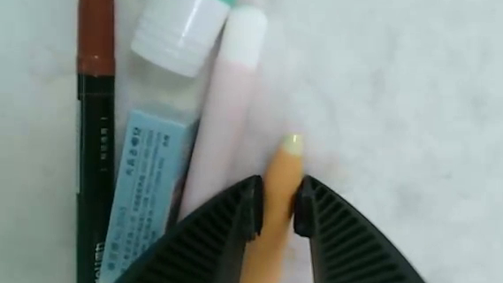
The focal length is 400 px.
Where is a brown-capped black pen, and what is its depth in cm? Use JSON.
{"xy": [93, 135], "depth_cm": 13.1}
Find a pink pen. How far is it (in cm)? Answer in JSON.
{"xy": [225, 118], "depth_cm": 13.3}
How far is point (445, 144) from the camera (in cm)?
14.5
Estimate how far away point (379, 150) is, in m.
0.15
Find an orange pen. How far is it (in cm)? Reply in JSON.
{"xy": [274, 215], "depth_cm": 13.2}
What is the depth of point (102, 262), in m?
0.14
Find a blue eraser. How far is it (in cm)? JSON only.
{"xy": [141, 179], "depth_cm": 12.9}
